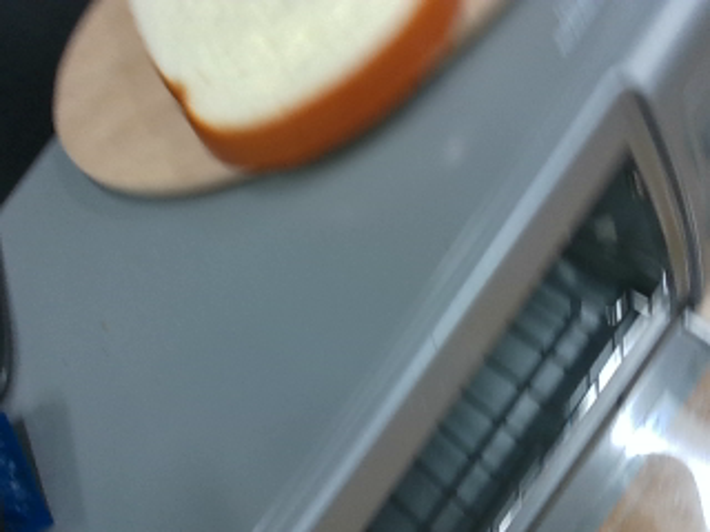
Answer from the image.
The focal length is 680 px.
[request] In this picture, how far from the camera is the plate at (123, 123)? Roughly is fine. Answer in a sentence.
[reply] The scene depth at the plate at (123, 123) is 25 cm.
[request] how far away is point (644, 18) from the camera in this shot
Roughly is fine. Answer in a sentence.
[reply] Point (644, 18) is at a depth of 21 cm.
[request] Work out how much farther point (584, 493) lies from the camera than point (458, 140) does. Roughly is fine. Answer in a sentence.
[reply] The depth offset of point (584, 493) relative to point (458, 140) is 12 cm.
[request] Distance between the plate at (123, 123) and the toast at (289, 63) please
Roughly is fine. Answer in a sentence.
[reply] The 3D distance between the plate at (123, 123) and the toast at (289, 63) comes to 8 cm.
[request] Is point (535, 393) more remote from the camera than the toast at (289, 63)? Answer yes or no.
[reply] Yes
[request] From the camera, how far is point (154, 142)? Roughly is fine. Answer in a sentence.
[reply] The camera sees point (154, 142) at a depth of 24 cm.
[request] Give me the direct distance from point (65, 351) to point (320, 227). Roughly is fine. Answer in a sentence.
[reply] Between point (65, 351) and point (320, 227), the distance is 10 cm.
